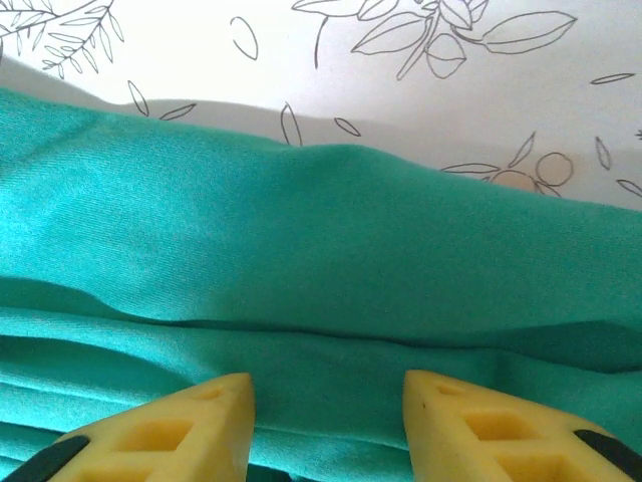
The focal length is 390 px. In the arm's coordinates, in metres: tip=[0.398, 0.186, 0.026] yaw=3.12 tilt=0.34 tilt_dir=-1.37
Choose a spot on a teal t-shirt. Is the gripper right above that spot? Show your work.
Teal t-shirt: at (175, 255)
Where the gripper would land: (328, 390)
Error right in the image ≈ -0.037 m
Error up in the image ≈ 0.032 m
Image right, in the arm's axes = (cos(yaw), sin(yaw)) = (cos(3.12), sin(3.12)) = (-1.000, 0.022)
Image up, in the arm's axes = (-sin(yaw), cos(yaw)) = (-0.022, -1.000)
Move = error right × image right + error up × image up = -0.037 × (-1.000, 0.022) + 0.032 × (-0.022, -1.000) = (0.036, -0.033) m
Target = tip + move = (0.398, 0.186) + (0.036, -0.033) = (0.434, 0.153) m
Distance to move = √(0.036² + (-0.033)²) = 0.049 m
Lined up (within 0.02 m)? 0.049 ≥ 0.02, so no
